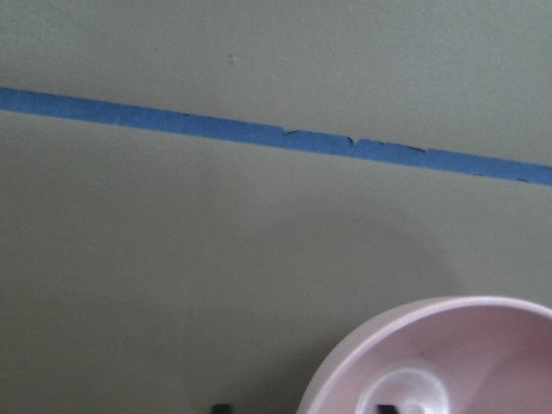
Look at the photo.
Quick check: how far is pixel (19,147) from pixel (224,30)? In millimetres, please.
around 103 millimetres
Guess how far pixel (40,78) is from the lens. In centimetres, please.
around 17.3 centimetres
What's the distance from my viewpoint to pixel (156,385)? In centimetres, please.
around 17.7 centimetres
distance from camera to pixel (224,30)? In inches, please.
around 7.2 inches
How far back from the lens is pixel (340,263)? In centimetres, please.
around 18.7 centimetres
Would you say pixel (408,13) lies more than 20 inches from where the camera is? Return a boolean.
false
